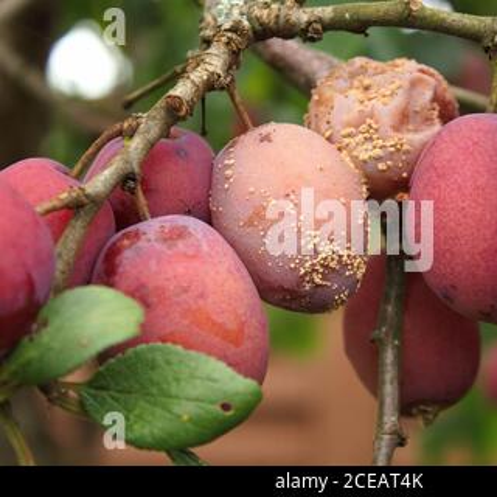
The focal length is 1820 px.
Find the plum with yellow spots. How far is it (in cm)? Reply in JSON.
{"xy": [292, 216], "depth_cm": 41.9}
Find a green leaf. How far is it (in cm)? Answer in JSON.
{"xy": [170, 396], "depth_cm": 38.1}
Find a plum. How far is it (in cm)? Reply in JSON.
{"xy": [491, 225], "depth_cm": 42.5}
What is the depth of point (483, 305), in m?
0.43
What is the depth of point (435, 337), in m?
0.48
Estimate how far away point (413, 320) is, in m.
0.48
